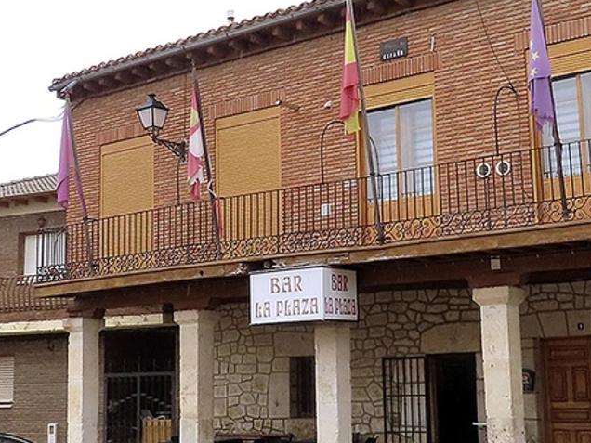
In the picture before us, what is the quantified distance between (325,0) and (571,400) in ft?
21.8

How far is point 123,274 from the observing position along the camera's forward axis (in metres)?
13.3

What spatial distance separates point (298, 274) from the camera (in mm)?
11624

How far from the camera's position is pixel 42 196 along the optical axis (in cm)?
1976

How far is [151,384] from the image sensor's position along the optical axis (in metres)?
17.8

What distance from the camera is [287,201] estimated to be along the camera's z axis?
43.3 ft

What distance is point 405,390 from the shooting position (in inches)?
564

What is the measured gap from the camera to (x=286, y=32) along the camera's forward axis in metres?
13.5

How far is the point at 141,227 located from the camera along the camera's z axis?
1465 centimetres

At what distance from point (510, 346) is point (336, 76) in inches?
182

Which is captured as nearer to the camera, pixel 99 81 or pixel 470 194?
pixel 470 194

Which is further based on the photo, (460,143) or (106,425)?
(106,425)

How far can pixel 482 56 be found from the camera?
1190 centimetres

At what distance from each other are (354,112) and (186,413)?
16.1 feet

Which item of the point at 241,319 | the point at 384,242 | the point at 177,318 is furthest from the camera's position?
the point at 241,319

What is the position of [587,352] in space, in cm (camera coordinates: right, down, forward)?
(416, 187, 1327)

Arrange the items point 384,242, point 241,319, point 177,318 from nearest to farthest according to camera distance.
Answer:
point 384,242, point 177,318, point 241,319

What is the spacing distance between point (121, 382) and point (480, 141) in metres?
9.30

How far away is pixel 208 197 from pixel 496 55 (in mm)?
4580

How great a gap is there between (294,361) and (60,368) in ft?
20.3

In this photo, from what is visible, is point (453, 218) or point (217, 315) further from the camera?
point (217, 315)

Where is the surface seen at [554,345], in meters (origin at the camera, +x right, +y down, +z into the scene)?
(3.75, 1.79, 13.52)

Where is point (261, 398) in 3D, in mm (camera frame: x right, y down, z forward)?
(-569, 2970, 15504)
